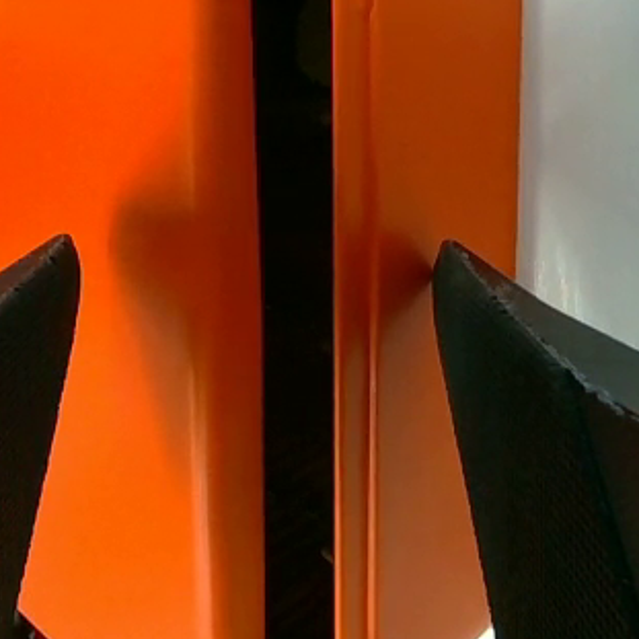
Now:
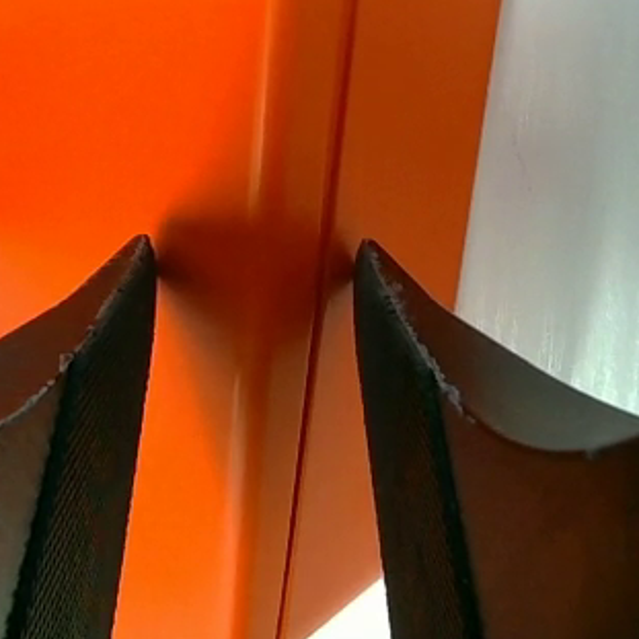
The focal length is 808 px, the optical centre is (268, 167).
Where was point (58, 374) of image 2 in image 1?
on the gripper
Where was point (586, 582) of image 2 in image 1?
on the gripper
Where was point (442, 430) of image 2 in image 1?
on the gripper
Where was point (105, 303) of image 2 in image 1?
on the gripper
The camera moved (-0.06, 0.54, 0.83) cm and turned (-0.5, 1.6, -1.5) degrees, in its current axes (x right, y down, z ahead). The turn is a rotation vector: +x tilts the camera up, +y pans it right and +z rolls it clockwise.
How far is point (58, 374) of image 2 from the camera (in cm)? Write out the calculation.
Match in image 1: it moves with the camera, so can't triangulate
Depth ≈ 8.6 cm
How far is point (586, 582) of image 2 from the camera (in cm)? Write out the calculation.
Match in image 1: it moves with the camera, so can't triangulate
Depth ≈ 4.8 cm
